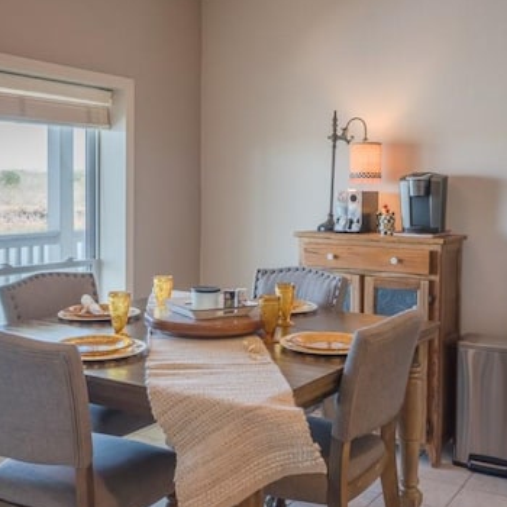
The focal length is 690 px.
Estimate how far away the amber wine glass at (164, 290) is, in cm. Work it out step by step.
Edge pixels: (164, 274), (162, 306)
Physical size ≈ 12.6 cm
Apparent size = √((164 − 162)² + (306 − 274)²) = 32 px
Distance from the camera = focal length × physical size / apparent size = 690 × 12.6 / 32 = 271.7 cm
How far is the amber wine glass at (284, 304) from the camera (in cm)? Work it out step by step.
Edge pixels: (284, 282), (286, 327)
Physical size ≈ 16.4 cm
Apparent size = √((286 − 284)² + (327 − 282)²) = 45 px
Distance from the camera = focal length × physical size / apparent size = 690 × 16.4 / 45 = 251.5 cm
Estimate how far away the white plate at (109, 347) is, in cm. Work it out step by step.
Edge pixels: (67, 344), (141, 340)
Physical size ≈ 23.6 cm
Apparent size = √((141 − 67)² + (344 − 340)²) = 74 px
Distance from the camera = focal length × physical size / apparent size = 690 × 23.6 / 74 = 220.1 cm
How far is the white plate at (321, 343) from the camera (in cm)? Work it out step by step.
Edge pixels: (279, 342), (351, 344)
Physical size ≈ 23.8 cm
Apparent size = √((351 − 279)² + (344 − 342)²) = 72 px
Distance from the camera = focal length × physical size / apparent size = 690 × 23.8 / 72 = 228.1 cm
